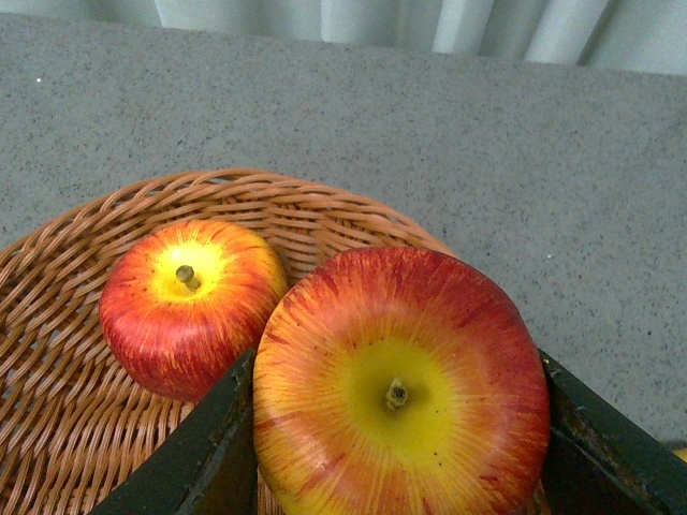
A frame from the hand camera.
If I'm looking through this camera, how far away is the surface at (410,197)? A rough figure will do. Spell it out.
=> two hundred eighty-five millimetres
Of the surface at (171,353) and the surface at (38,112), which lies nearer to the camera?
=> the surface at (171,353)
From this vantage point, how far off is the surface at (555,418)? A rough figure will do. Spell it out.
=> seventy-seven millimetres
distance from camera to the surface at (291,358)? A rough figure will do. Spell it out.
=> eighty-two millimetres
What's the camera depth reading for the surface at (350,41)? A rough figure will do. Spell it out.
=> three hundred seventy-nine millimetres
